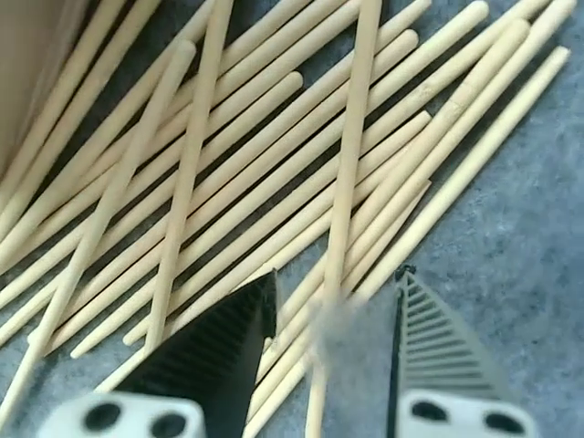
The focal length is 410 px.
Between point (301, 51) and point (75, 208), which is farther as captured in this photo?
point (75, 208)

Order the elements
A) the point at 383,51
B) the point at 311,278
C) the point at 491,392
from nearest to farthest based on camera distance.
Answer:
the point at 491,392 < the point at 383,51 < the point at 311,278

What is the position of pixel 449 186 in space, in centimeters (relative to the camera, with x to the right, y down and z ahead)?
(5.0, -1.0, 13.2)

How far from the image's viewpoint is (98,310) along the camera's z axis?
163mm

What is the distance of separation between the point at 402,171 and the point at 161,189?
0.08 metres

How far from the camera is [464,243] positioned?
0.452 ft

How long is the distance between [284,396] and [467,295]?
81 mm

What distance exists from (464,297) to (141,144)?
12.1 centimetres

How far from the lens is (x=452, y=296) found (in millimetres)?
144

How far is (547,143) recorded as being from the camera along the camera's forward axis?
0.411 feet

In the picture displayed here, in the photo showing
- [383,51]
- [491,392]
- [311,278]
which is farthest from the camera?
[311,278]

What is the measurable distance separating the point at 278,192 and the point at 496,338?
9.3 cm

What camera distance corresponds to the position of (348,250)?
5.61 inches

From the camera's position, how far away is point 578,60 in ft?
0.39

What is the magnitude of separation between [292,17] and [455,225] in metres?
0.08

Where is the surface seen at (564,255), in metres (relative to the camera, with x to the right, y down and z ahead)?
(0.088, 0.012, 0.134)

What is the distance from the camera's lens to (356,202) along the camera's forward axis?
0.14 m

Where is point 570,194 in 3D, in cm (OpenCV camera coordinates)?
(8.7, -0.8, 12.8)

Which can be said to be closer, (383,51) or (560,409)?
(383,51)

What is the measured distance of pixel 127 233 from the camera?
6.04 inches

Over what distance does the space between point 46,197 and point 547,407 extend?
0.20 meters

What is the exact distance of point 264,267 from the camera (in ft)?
0.48

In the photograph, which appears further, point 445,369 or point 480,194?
point 480,194
